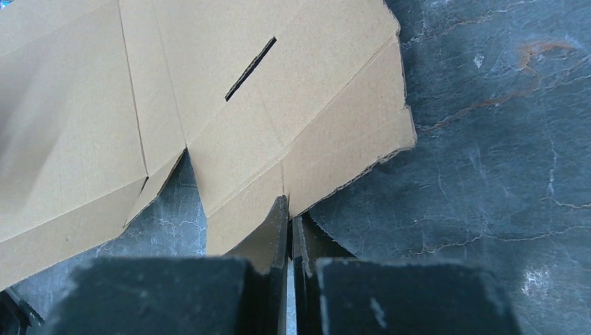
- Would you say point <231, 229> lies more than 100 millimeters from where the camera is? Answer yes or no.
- Yes.
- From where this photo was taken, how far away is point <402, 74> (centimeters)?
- 14.2 centimeters.
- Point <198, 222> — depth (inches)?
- 9.1 inches.
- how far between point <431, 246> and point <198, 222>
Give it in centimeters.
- 16.4 centimeters.
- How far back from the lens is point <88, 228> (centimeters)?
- 29.5 centimeters.
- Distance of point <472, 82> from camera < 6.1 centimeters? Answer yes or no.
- No.
